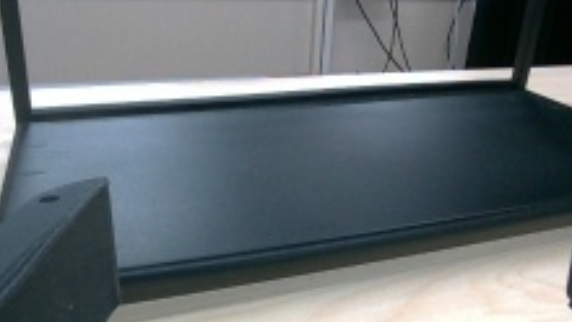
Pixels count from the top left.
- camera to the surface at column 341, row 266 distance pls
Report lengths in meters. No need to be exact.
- 0.23 m
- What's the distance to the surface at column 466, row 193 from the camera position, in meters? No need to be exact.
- 0.27 m
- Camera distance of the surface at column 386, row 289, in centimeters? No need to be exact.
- 21 cm
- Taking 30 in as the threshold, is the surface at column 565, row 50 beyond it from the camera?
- yes
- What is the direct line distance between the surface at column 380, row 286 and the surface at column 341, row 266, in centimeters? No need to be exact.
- 2 cm
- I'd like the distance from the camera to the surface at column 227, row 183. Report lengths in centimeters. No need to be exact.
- 27 cm
